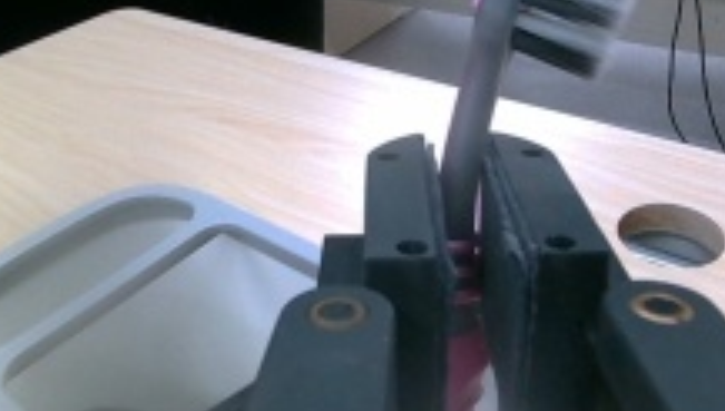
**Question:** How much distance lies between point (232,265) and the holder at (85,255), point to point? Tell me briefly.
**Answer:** Estimated: 4.2 centimetres.

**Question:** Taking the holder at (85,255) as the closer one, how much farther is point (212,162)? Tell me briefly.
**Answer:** Approximately 23.7 centimetres.

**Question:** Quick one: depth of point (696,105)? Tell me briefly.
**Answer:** Looks like 148.3 centimetres.

